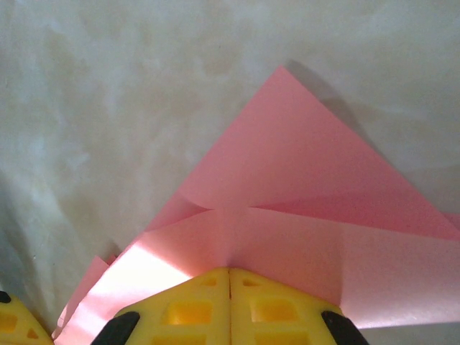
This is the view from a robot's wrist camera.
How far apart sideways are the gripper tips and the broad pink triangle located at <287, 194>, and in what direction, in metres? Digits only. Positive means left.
-0.015
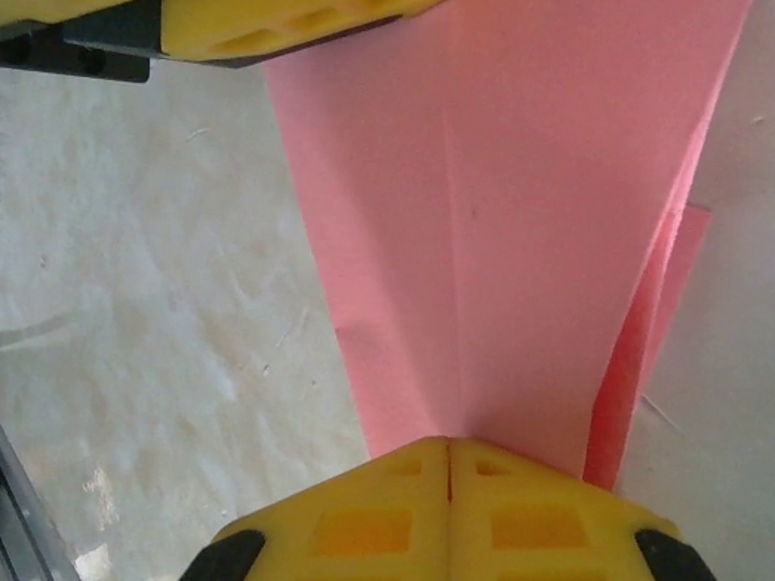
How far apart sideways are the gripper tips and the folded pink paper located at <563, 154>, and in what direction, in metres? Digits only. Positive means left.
-0.016
